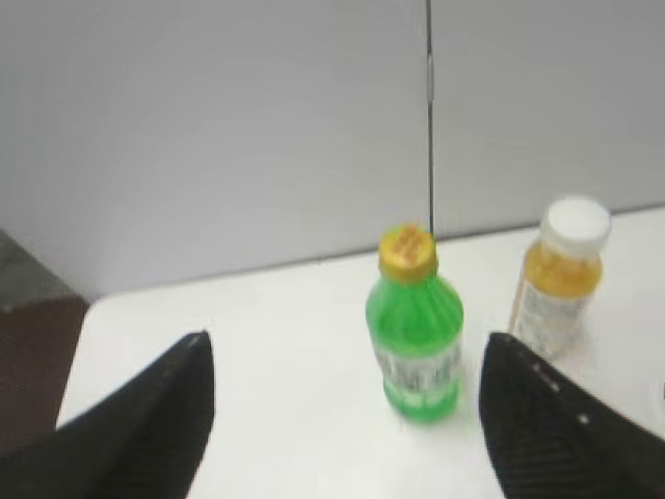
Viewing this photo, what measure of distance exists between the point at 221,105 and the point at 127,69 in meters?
0.070

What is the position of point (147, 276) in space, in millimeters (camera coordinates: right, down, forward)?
(-213, 46, 579)

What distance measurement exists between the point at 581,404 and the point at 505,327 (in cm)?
42.5

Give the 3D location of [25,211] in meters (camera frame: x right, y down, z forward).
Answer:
(-0.287, -0.022, 0.477)

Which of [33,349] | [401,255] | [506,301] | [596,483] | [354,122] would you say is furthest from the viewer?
[33,349]

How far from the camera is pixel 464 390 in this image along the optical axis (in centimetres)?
45.9

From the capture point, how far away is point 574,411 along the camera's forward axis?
0.275ft

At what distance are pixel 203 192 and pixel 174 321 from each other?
0.563ft

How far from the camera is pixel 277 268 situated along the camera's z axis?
0.584 meters

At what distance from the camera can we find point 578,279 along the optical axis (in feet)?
1.153

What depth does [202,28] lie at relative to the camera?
0.347 metres

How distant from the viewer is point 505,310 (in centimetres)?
50.0

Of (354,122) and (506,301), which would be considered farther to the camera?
(506,301)

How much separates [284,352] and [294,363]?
0.055 feet

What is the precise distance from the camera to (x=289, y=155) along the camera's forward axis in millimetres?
444

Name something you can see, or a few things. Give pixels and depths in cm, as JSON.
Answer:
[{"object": "orange juice bottle", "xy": [559, 279], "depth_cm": 35.8}, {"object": "green plastic bottle", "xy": [416, 329], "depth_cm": 30.8}]

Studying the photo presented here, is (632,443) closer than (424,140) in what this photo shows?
Yes

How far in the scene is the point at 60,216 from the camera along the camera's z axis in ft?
1.594
